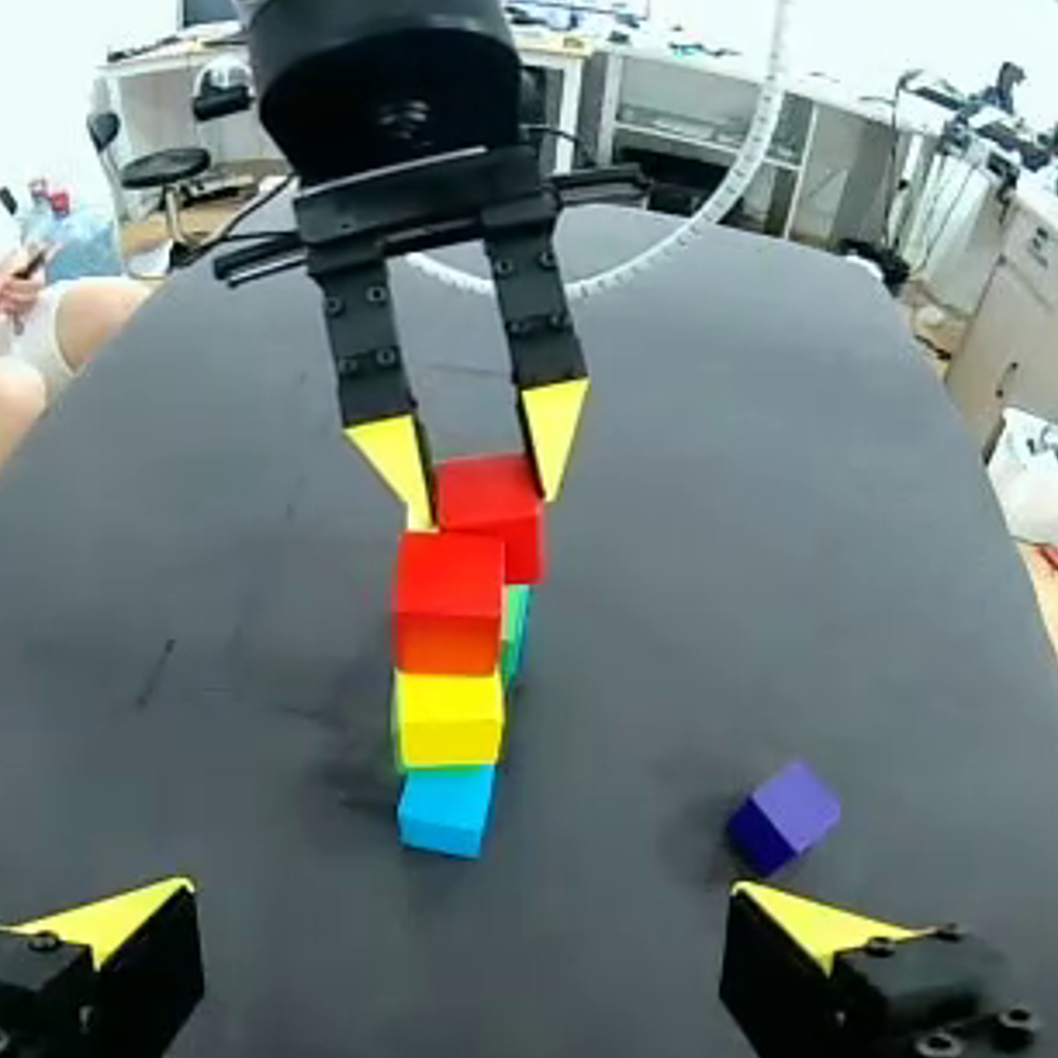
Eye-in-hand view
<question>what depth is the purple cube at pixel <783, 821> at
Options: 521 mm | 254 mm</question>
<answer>254 mm</answer>
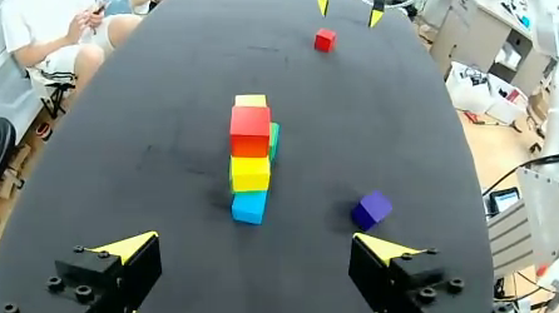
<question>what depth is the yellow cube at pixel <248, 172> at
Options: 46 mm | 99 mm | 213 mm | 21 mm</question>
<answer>213 mm</answer>
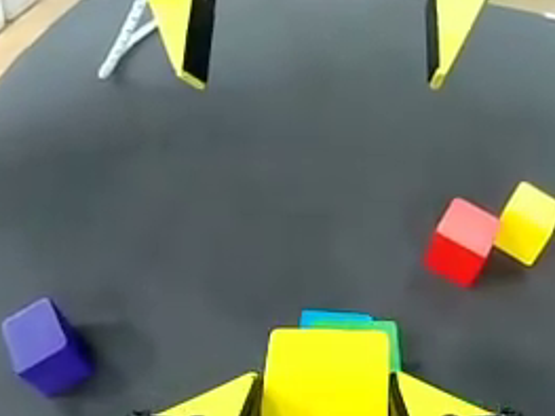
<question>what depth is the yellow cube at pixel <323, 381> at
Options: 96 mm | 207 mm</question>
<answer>96 mm</answer>
